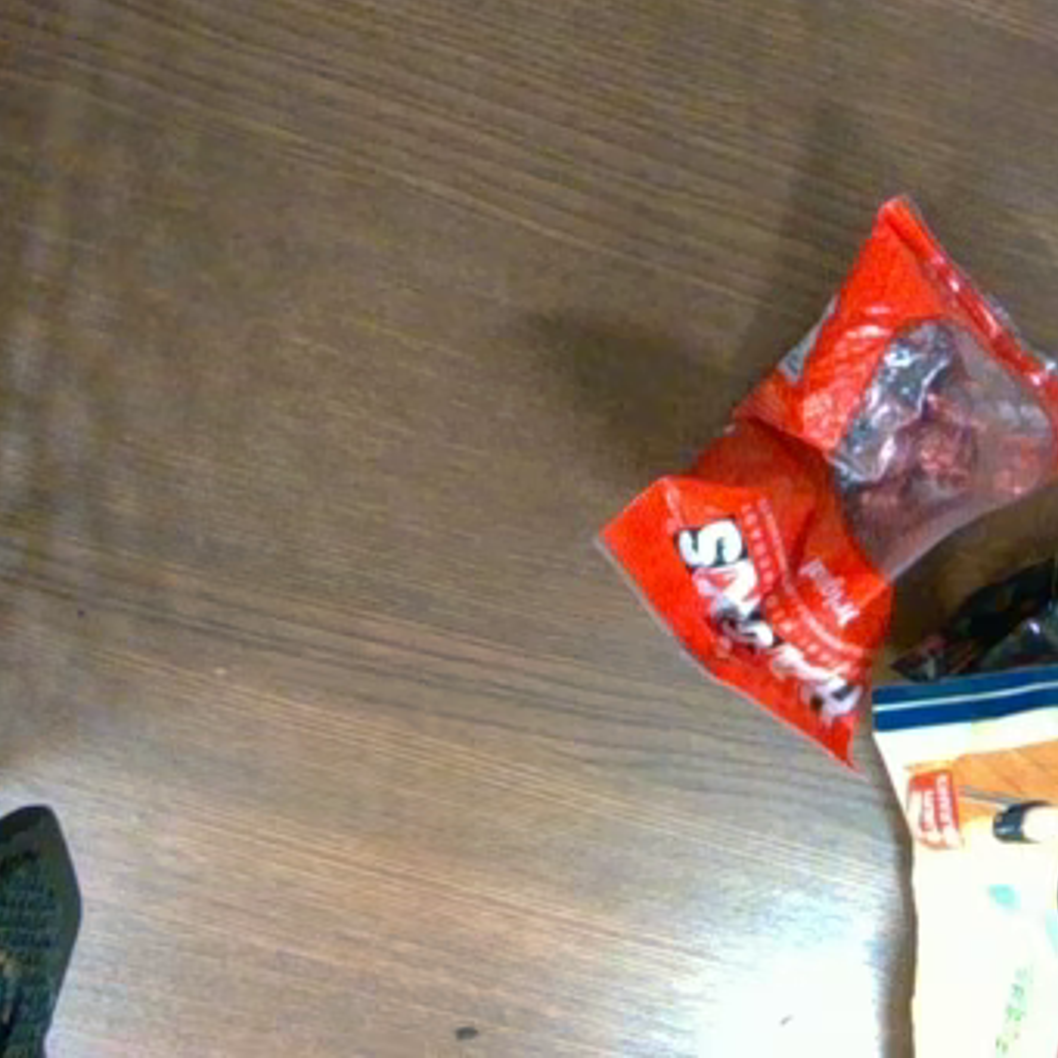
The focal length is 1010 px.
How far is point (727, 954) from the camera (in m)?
0.370
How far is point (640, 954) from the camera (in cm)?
37.0
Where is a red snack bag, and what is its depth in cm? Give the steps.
Pixel: (916, 420)
Edges: (705, 669), (1005, 321)
Size in pixels = sqrt((1005 - 705)**2 + (669 - 321)**2) = 459 px
True size ~ 14.0 cm
Depth = focal length * true size / size in pixels = 1010 * 14.0 / 459 = 30.8 cm
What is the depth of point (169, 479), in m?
0.340
